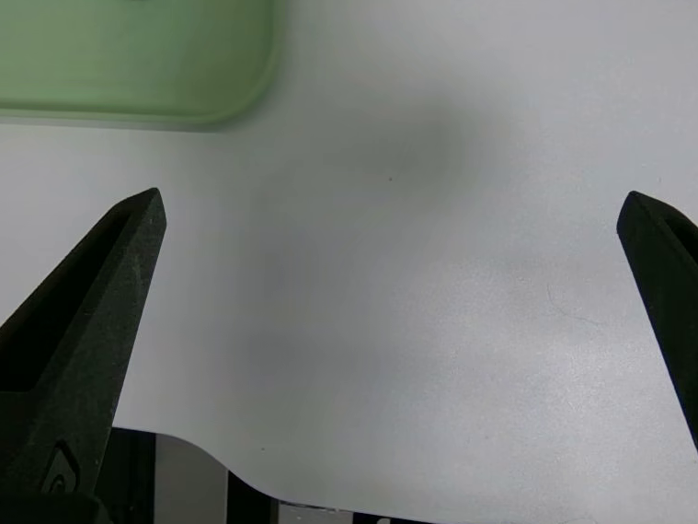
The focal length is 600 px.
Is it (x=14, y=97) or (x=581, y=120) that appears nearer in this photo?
(x=581, y=120)

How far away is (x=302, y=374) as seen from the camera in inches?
10.53

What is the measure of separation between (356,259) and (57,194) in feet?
0.47

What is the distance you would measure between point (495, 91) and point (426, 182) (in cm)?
4.5

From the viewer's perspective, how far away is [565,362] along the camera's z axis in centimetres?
25.0

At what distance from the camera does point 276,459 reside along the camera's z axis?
10.85 inches

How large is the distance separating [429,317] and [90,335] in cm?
18.5

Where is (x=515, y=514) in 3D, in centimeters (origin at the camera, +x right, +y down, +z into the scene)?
(7.2, 10.9, 26.3)

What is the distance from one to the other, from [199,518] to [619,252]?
0.30 meters

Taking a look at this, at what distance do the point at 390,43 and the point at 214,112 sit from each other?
3.15 inches

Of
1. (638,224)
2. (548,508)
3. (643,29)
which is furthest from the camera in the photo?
(548,508)

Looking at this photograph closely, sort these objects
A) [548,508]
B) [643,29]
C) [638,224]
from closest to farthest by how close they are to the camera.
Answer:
1. [638,224]
2. [643,29]
3. [548,508]

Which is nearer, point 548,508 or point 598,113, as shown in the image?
point 598,113

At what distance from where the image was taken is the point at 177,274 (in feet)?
0.88

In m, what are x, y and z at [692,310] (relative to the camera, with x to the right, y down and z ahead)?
(0.053, 0.007, 0.093)

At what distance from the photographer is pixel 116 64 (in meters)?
0.26

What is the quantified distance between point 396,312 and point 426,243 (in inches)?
1.27

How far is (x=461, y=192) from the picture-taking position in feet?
0.81

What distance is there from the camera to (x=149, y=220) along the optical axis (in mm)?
111

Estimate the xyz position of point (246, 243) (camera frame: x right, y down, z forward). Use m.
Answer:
(-0.045, -0.008, 0.262)

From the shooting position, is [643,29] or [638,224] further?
[643,29]

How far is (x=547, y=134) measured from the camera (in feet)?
0.78

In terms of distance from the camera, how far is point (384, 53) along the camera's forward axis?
0.794 feet
